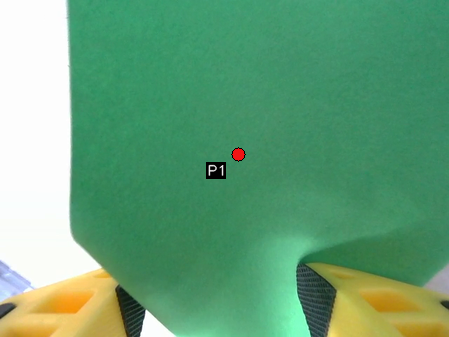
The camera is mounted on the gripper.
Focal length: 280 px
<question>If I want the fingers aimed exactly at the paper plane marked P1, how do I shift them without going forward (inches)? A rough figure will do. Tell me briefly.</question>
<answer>Move 0 in to the right and 2 in up.</answer>
